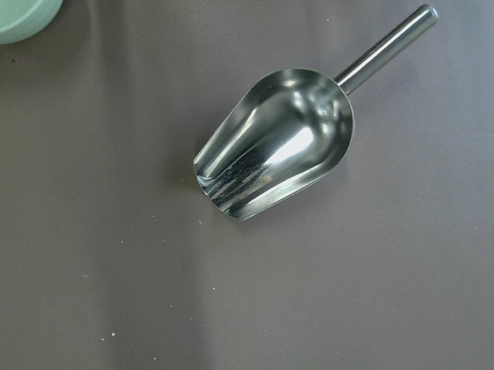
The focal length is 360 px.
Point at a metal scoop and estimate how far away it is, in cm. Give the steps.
Location: (285, 134)
Edge pixels: (287, 69), (351, 133)
Apparent size = √((351 − 287)² + (133 − 69)²) = 91 px
Physical size ≈ 7.5 cm
Distance = focal length × physical size / apparent size = 360 × 7.5 / 91 = 29.7 cm
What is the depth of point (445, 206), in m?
0.332
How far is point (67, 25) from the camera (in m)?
0.338
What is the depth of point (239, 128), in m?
0.308
